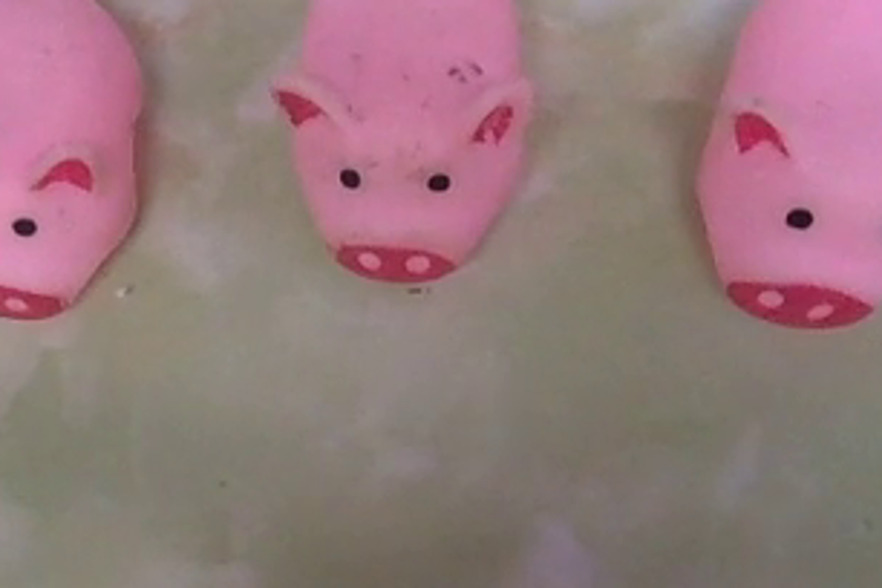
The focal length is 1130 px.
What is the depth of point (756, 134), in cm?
13.5
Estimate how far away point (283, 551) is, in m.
0.155
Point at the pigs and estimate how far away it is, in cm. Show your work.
Position in the image: (404, 90)
Endpoints: (289, 122), (519, 56)
Size in pixels = sqrt((519 - 289)^2 + (122 - 56)^2) = 239 px
Physical size: about 3.1 cm
Distance from the camera = focal length * physical size / size in pixels = 1130 * 3.1 / 239 = 14.7 cm
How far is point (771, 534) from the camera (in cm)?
14.7
